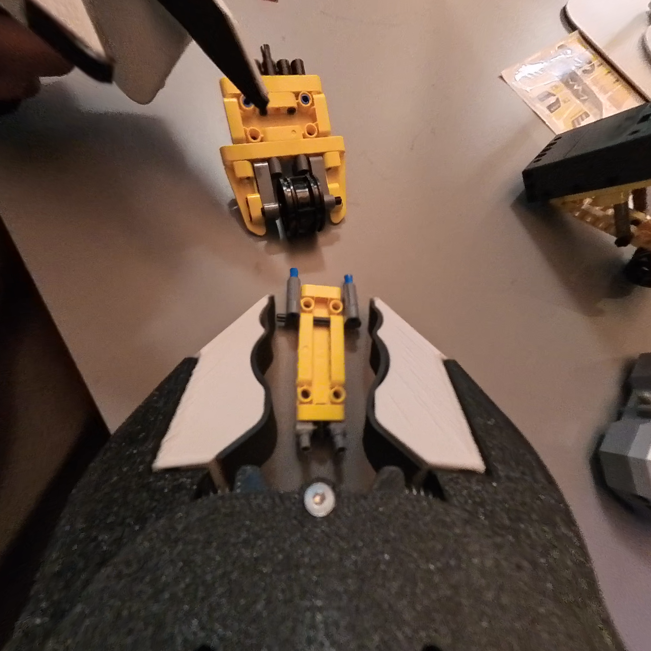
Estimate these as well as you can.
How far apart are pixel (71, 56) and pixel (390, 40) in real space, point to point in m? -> about 0.260 m
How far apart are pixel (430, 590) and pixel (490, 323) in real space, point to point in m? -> about 0.167 m
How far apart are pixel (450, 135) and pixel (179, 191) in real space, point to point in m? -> about 0.200 m
